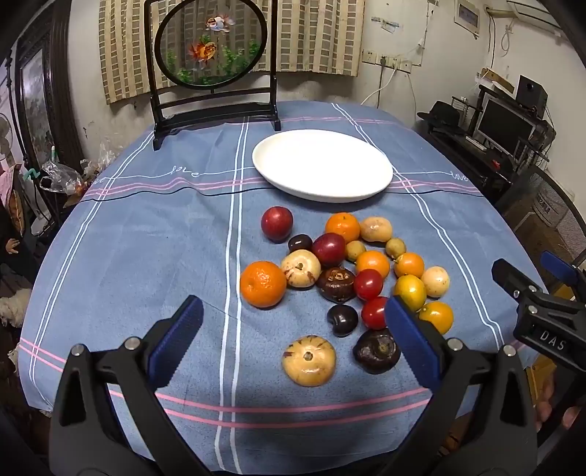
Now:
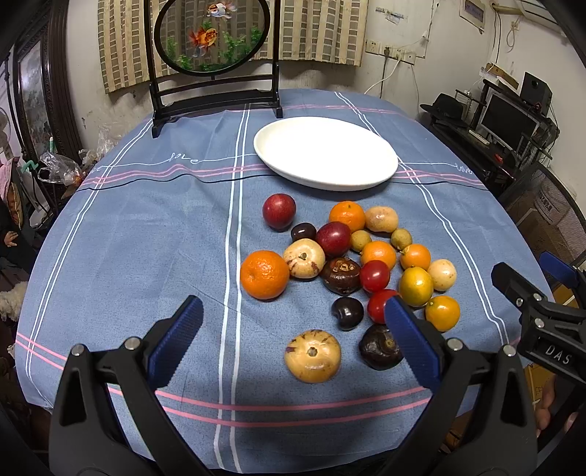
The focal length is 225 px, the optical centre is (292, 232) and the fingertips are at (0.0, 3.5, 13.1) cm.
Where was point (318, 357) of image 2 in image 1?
[314, 361]
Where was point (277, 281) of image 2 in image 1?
[274, 289]
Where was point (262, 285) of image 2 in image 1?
[261, 294]
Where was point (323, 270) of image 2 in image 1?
[319, 279]
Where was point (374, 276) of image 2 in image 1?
[368, 285]
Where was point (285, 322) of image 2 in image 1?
[283, 329]
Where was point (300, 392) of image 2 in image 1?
[297, 395]
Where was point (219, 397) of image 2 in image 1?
[220, 400]
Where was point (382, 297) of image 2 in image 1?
[375, 304]
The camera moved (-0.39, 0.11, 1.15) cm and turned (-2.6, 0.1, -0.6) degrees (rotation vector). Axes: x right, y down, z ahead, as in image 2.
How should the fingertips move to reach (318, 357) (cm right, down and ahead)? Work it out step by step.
Match in image 1: (314, 361)
Lens distortion: too large to triangulate
Depth by eye ≈ 15.3 cm
Right of the camera ≈ 2.0 cm
Down from the camera ≈ 9.6 cm
From the fingertips = (right, down, depth) − fingertips = (2.0, 9.6, 15.3) − (0.0, 3.5, 13.1) = (2.0, 6.1, 2.2) cm
Between the fingers? no
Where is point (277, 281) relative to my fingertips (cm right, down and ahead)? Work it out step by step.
Match in image 1: (274, 289)
Lens distortion: small
Corrected for the turn = (274, 289) rotated by (2.6, -0.1, 0.6) degrees = (273, 278)
Shift in x = 273 − 277 = -4 px, too small to triangulate
Depth by eye ≈ 19.5 cm
Right of the camera = (x − centre x) × depth ÷ focal length = (277 − 292) × 19.5 ÷ 225 = -1.3 cm
Down from the camera = (y − centre y) × depth ÷ focal length = (281 − 232) × 19.5 ÷ 225 = 4.2 cm
From the fingertips = (right, down, depth) − fingertips = (-1.3, 4.2, 19.5) − (0.0, 3.5, 13.1) = (-1.3, 0.7, 6.4) cm
Between the fingers? no
